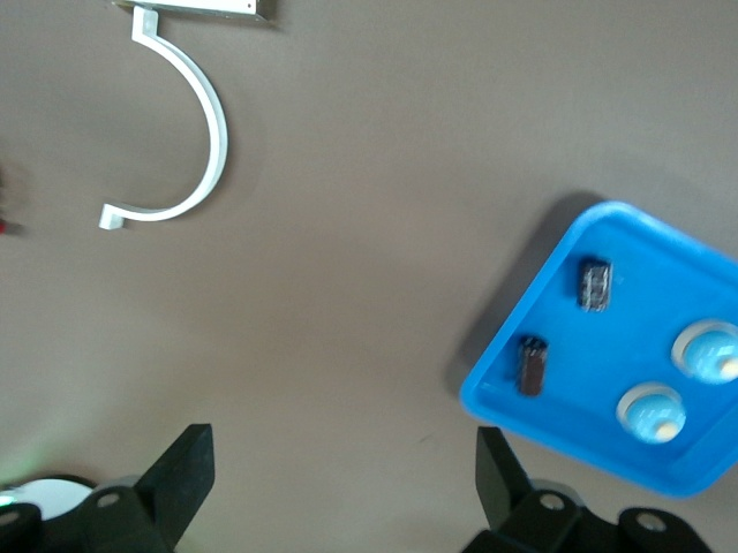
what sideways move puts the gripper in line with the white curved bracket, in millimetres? 238 mm left
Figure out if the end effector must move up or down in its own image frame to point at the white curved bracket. Up
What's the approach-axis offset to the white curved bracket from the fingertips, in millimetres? ~270 mm
